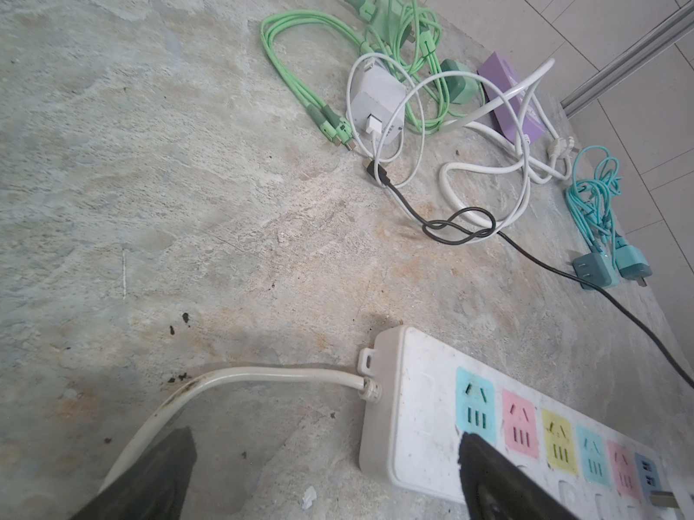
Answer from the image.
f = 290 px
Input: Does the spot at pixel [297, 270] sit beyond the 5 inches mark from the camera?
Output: yes
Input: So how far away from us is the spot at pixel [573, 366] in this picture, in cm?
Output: The depth is 31.9 centimetres.
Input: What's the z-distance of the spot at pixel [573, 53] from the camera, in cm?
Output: 65.8 centimetres or so.
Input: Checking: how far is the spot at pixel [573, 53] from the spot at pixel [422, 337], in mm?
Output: I'd say 773 millimetres.
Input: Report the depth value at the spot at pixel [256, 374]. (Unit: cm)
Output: Depth: 14.2 centimetres.
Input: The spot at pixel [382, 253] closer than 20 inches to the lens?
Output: yes
